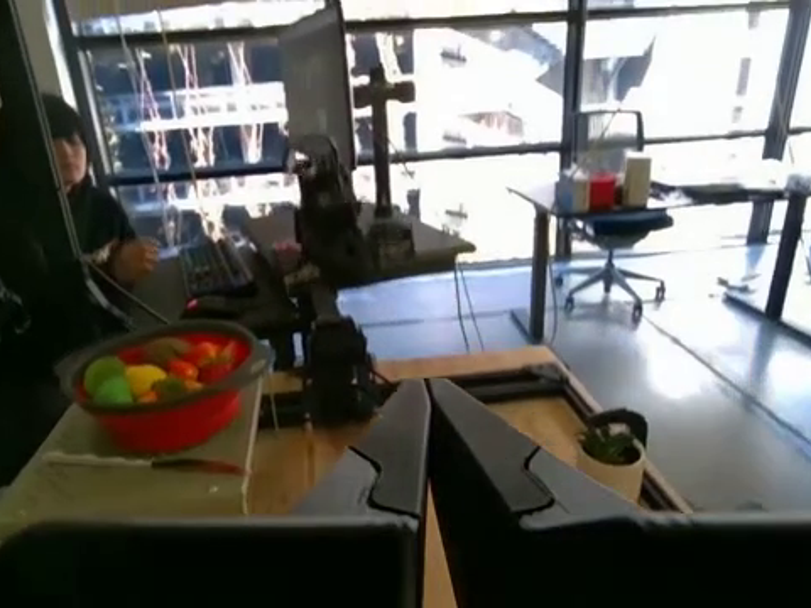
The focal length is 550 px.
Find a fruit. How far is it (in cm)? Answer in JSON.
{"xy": [105, 369], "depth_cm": 57.5}
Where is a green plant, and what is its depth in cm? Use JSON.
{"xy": [609, 445], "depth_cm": 65.3}
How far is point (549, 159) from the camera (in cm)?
397.6
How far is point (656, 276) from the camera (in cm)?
369.9
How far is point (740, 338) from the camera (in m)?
2.953
